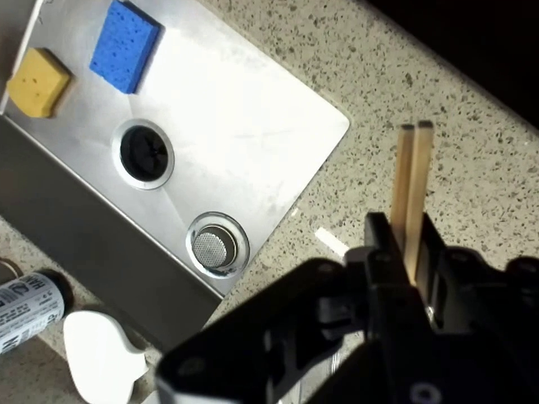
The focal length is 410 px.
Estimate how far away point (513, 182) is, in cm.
36.8
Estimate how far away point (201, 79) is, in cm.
59.3
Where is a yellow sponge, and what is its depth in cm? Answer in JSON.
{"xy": [37, 83], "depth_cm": 64.2}
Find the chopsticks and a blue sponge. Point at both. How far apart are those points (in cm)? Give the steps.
Chopsticks: at (417, 188), depth ≈ 15.0 cm
Blue sponge: at (124, 47), depth ≈ 59.3 cm
Gap across the image ≈ 39.0 cm
Depth gap = 59.3 - 15.0 = 44.3 cm
Straight-line distance = √(gap across the image² + depth gap²) = √(39.0² + 44.3²) = 59.0 cm
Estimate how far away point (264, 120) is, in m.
0.583
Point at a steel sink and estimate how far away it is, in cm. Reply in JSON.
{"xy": [234, 112], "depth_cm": 59.2}
